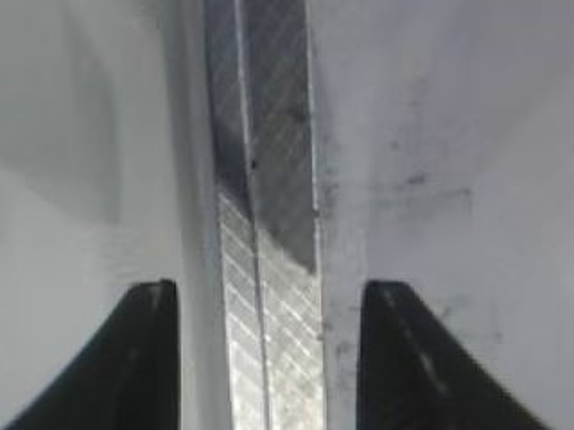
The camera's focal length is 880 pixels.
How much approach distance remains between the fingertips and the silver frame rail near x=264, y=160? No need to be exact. Estimated 0.02 meters.
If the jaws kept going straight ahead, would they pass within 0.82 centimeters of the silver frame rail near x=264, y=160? no
